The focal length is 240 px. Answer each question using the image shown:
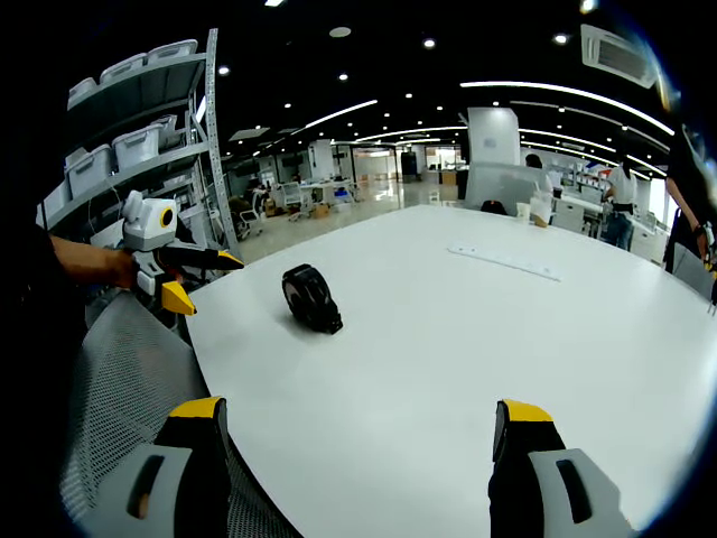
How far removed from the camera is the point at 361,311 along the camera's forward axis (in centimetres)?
37.6

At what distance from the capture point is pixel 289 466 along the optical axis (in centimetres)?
16.1

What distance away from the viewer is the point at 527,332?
26.4 centimetres

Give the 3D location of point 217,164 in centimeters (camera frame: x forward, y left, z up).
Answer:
(85.9, 67.6, 56.6)

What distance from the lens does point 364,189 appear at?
4.626 meters

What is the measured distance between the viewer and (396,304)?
1.246 feet

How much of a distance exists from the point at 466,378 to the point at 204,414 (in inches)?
9.54

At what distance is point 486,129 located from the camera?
3519mm

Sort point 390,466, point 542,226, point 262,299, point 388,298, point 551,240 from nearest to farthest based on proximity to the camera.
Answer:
point 390,466
point 388,298
point 262,299
point 551,240
point 542,226

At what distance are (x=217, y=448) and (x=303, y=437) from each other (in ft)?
0.511

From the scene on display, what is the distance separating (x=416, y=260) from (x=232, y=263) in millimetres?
381

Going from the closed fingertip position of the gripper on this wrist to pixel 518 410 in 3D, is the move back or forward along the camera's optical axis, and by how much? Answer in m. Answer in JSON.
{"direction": "back", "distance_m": 0.047}

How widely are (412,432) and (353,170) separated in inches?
205.45

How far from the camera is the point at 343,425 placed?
0.202 m

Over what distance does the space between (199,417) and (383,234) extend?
705 millimetres

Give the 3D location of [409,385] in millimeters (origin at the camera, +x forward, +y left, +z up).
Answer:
(236, -51, -108)

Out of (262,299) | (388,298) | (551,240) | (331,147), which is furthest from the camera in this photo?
(331,147)

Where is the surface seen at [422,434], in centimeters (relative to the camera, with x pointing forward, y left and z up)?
(18.0, -5.5, -13.6)

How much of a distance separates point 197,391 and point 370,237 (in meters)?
0.611

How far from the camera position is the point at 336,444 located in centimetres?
18.3

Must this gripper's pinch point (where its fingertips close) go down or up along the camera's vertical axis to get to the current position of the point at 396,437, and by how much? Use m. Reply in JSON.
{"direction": "down", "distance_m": 0.077}

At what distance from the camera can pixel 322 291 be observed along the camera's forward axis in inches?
12.97

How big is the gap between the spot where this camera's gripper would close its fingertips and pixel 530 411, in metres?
0.088

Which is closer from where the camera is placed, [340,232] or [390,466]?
[390,466]

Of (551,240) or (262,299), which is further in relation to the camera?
(551,240)

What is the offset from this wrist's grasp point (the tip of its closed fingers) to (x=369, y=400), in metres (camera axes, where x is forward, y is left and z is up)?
(0.100, -0.003, -0.059)

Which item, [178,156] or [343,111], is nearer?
[178,156]
